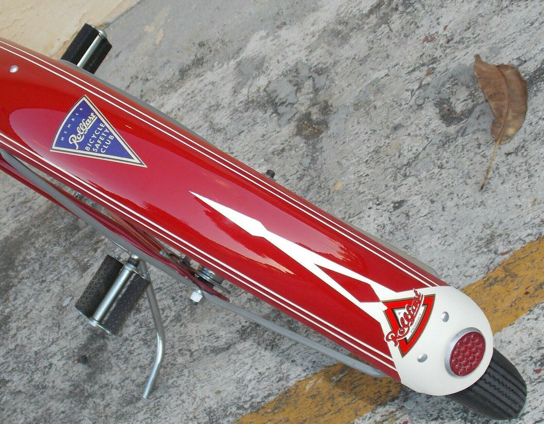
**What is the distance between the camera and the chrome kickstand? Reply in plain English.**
Approximately 33.4 inches.

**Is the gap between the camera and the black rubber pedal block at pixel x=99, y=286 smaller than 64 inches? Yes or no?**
Yes.

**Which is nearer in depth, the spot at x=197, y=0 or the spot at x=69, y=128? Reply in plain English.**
the spot at x=69, y=128

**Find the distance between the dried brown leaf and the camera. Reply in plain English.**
The camera is 33.7 inches from the dried brown leaf.

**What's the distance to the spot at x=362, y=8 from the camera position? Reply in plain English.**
Maybe 36.1 inches.

